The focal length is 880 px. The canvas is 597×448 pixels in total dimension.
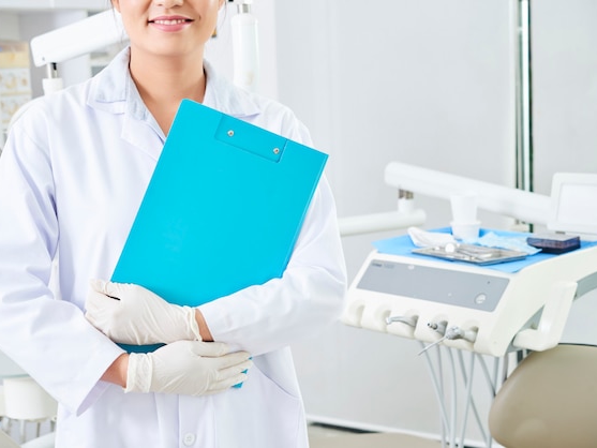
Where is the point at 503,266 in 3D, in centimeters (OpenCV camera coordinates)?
(47, 10, 202)

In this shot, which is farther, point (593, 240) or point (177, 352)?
point (593, 240)

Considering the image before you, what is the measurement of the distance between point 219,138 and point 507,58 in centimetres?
195

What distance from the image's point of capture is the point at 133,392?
125 cm

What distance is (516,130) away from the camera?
2.94 metres

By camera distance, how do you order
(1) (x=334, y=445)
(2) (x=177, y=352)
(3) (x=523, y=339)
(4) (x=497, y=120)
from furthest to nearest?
1. (4) (x=497, y=120)
2. (1) (x=334, y=445)
3. (3) (x=523, y=339)
4. (2) (x=177, y=352)

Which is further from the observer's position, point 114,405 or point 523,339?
point 523,339

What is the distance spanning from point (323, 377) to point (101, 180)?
2320mm

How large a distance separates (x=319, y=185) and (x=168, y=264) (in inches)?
10.4

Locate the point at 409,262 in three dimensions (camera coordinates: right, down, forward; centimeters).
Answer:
(27, 9, 214)

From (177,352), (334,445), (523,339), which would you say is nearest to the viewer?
(177,352)

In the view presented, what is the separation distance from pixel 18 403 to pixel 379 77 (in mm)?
1683

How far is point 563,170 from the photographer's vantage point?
2.85 metres

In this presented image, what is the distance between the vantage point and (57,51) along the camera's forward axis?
207 cm

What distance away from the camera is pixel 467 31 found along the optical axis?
9.76 feet

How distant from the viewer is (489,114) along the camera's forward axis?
2989 millimetres

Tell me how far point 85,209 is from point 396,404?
90.4 inches

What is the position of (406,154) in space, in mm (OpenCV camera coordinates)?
(390, -249, 3166)

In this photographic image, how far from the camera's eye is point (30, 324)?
3.78 ft

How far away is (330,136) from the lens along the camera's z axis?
330cm

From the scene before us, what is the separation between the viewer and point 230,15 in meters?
3.35

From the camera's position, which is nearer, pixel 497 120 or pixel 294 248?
pixel 294 248

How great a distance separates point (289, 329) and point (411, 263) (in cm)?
95
